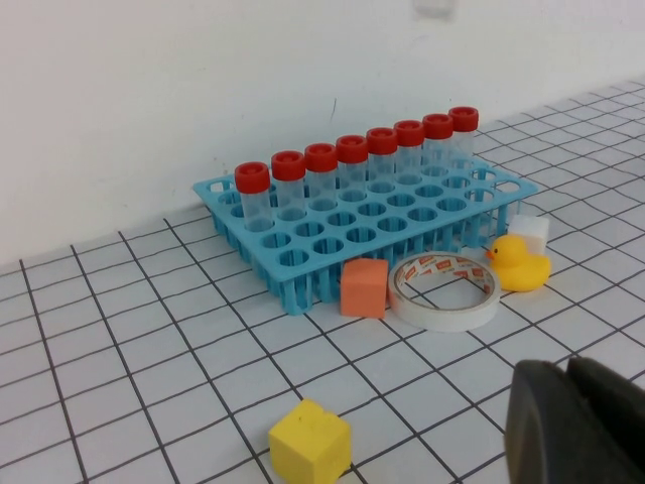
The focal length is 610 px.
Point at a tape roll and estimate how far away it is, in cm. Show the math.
Location: (417, 312)
Edges: (388, 291), (500, 291)
Apparent size = 500 - 388 = 112 px
True size ≈ 9.1 cm
Distance = focal length * true size / apparent size = 610 * 9.1 / 112 = 49.6 cm
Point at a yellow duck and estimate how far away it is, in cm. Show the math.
Location: (522, 271)
Edges: (491, 248), (541, 285)
Apparent size = sqrt((541 - 491)^2 + (285 - 248)^2) = 62 px
True size ≈ 5.3 cm
Distance = focal length * true size / apparent size = 610 * 5.3 / 62 = 52.1 cm
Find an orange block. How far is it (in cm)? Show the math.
Location: (364, 279)
Edges: (362, 315), (365, 258)
Apparent size = sqrt((365 - 362)^2 + (315 - 258)^2) = 57 px
True size ≈ 4.8 cm
Distance = focal length * true size / apparent size = 610 * 4.8 / 57 = 51.4 cm
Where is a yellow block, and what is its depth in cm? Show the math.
Location: (309, 444)
Edges: (269, 441), (350, 441)
Apparent size = 350 - 269 = 81 px
True size ≈ 4.7 cm
Distance = focal length * true size / apparent size = 610 * 4.7 / 81 = 35.4 cm
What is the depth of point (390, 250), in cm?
52.9
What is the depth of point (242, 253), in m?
0.589
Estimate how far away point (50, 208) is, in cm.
60.0
